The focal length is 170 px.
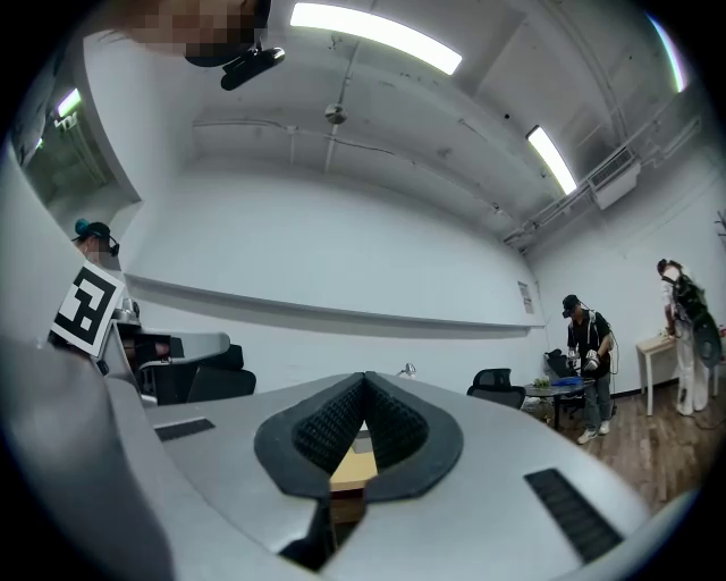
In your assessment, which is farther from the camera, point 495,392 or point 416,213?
point 416,213

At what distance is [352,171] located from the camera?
1.807 metres

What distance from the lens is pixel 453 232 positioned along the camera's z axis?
211.5 centimetres

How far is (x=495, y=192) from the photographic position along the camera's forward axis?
6.728ft

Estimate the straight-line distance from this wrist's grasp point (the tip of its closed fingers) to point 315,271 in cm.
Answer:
124.3

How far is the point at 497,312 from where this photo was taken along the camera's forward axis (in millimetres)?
1832

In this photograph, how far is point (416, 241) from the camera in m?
1.779

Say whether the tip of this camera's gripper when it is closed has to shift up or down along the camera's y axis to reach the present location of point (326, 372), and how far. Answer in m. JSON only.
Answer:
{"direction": "down", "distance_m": 0.562}

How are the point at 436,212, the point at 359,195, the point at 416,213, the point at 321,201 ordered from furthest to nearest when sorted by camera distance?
the point at 436,212 > the point at 416,213 > the point at 359,195 > the point at 321,201

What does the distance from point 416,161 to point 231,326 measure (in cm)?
235.8

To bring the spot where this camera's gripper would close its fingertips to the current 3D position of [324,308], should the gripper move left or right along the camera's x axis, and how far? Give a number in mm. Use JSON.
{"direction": "left", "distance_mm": 281}

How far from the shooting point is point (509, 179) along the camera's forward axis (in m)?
1.802

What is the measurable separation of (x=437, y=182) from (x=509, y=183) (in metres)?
1.244

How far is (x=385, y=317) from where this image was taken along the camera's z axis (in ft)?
4.677

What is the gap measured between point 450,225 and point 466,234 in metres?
0.310

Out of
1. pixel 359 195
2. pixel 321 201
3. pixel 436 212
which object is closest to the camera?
pixel 321 201

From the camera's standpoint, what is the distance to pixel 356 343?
4.350 ft

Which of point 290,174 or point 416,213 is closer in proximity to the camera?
point 290,174

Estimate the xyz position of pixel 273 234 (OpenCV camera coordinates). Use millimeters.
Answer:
(-751, -450, 1278)

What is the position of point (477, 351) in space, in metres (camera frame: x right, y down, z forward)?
(1.283, 0.716, 1.707)

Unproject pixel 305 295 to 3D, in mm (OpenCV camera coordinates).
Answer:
(-425, 47, 1184)

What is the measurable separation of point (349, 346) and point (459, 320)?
1.101 meters

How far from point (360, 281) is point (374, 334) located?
45.3cm

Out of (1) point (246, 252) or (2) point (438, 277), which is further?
(2) point (438, 277)

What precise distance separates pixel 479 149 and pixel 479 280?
1.679 meters

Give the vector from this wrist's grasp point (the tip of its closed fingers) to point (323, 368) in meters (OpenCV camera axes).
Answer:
(-0.298, 0.530, 1.070)

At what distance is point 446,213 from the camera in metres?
2.248
